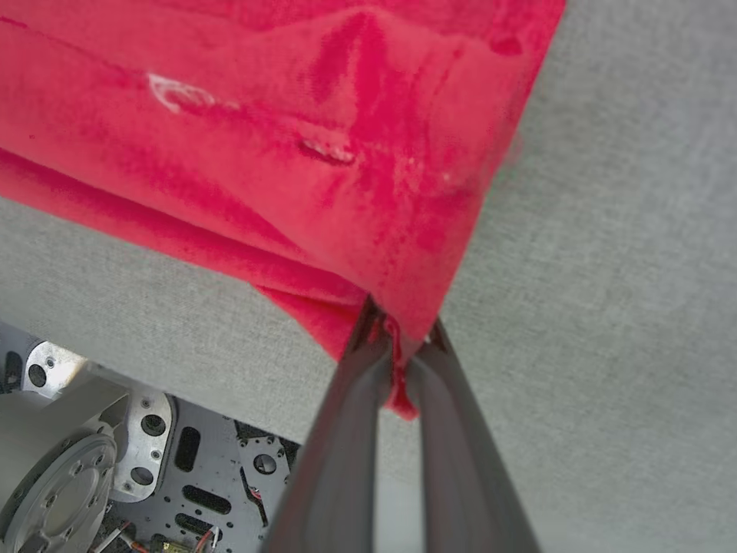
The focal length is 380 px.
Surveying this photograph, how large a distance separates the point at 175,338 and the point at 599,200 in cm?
17.0

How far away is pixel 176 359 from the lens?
16.7 centimetres

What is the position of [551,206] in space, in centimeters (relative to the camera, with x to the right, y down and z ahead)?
(6.1, -2.3, 12.1)

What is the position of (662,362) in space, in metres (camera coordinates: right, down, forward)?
(0.110, 0.032, 0.133)

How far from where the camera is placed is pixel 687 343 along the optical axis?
0.129 meters

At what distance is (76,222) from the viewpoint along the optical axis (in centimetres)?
14.9

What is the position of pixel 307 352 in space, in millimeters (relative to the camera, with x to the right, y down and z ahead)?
(-24, 30, 153)

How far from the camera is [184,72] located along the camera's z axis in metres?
0.113

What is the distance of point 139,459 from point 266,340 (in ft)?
1.361

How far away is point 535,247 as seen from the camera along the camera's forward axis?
0.414 ft

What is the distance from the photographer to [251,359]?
0.159m

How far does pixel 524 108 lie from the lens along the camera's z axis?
0.369 feet

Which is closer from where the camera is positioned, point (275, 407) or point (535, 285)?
point (535, 285)

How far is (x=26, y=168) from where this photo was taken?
0.138 metres

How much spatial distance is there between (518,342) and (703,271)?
0.068 metres

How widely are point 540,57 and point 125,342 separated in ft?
0.626

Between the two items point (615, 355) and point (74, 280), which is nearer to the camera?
point (615, 355)

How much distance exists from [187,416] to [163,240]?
0.359m

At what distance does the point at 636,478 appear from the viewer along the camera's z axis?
0.494 feet

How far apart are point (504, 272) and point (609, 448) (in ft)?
0.296

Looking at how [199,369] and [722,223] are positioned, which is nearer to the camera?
[722,223]
